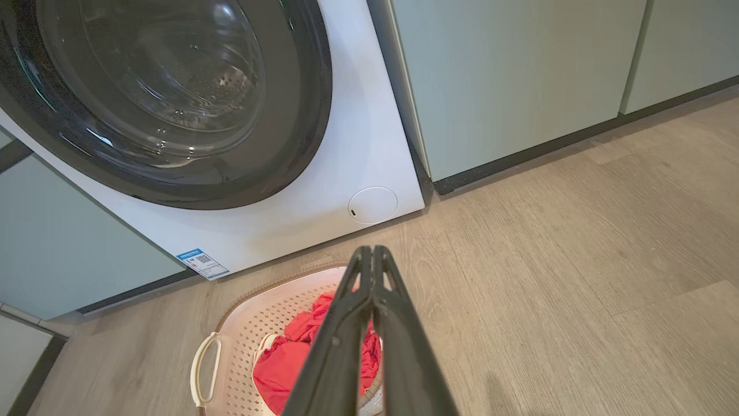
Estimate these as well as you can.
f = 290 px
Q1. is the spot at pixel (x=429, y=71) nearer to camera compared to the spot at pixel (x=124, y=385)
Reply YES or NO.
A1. YES

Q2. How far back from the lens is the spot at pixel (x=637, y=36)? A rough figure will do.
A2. ~19 inches

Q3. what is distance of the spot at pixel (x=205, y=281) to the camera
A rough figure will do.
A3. ~32 inches

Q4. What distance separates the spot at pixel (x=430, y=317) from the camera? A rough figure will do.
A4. ~21 inches

